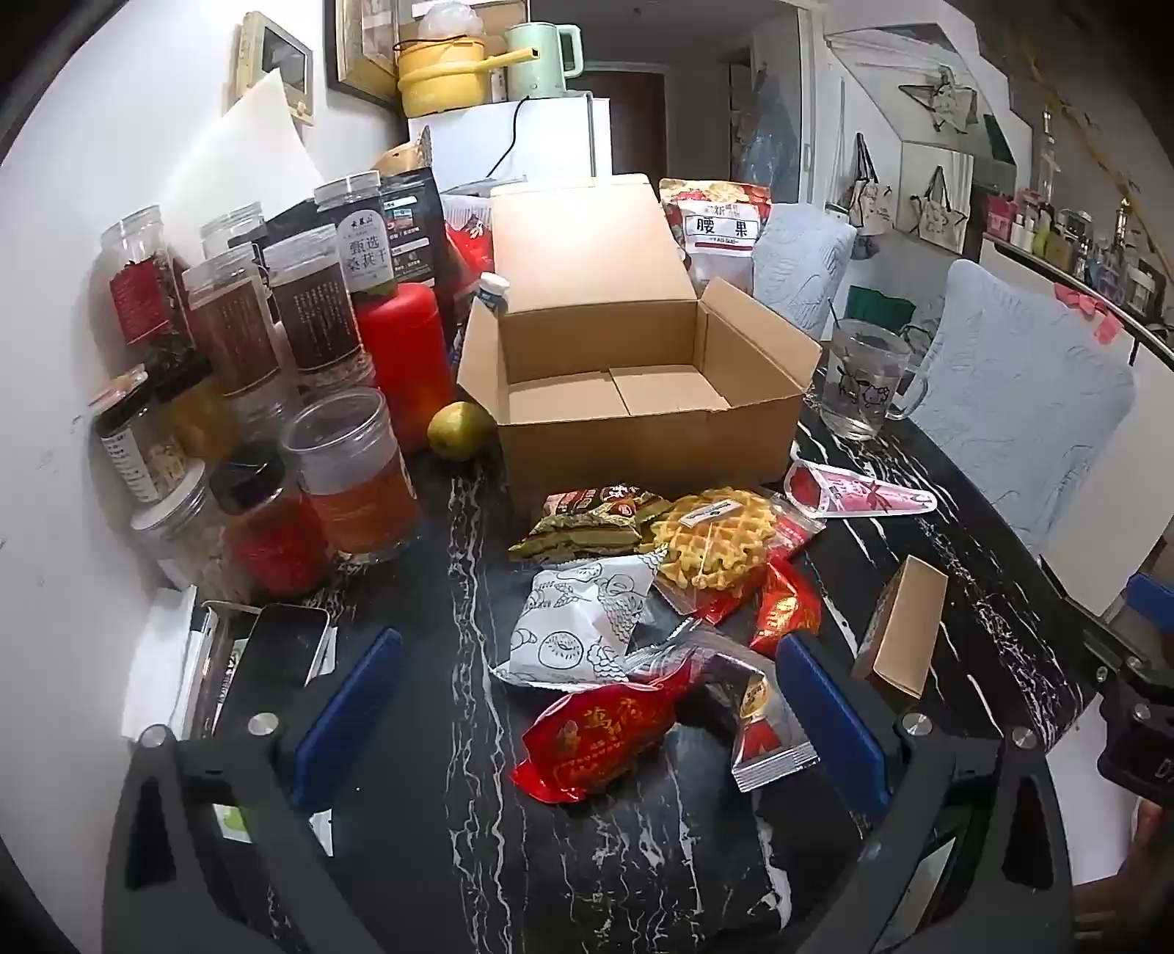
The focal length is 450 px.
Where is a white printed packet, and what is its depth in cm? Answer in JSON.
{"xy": [580, 624], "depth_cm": 21.4}
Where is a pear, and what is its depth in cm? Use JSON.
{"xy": [459, 430], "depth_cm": 38.0}
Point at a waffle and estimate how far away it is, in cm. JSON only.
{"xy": [716, 540], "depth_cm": 27.1}
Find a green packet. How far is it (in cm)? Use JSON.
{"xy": [580, 533], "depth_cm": 27.4}
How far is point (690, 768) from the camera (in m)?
0.20
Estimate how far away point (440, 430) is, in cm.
38.0
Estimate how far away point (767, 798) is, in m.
0.18
